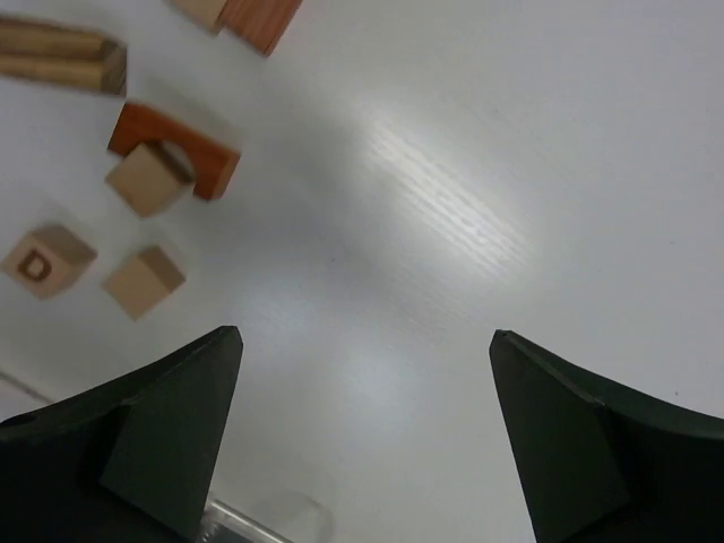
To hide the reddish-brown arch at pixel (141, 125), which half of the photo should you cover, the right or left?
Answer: Left.
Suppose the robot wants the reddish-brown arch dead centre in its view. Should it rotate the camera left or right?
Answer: Left.
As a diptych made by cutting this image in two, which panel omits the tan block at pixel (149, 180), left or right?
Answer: Right.
